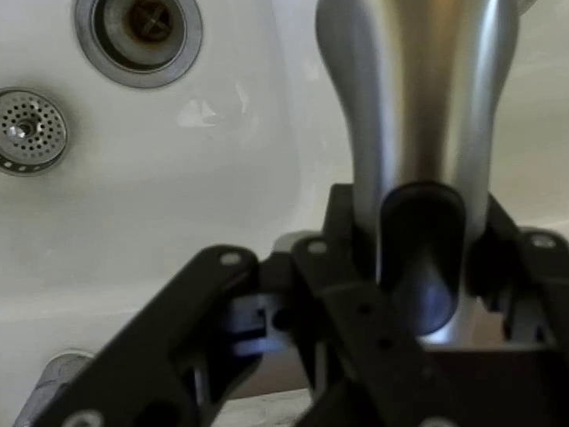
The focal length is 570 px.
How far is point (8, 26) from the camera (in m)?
0.508
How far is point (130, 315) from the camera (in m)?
0.374
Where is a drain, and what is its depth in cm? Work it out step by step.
Pixel: (19, 122)
Edge pixels: (19, 88), (19, 175)
Span in the image = 175 - 88 = 87 px
Physical span ≈ 8.0 cm
Distance from the camera = focal length × physical span / span in the image = 570 × 8.0 / 87 = 52.4 cm
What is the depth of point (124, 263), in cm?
40.9
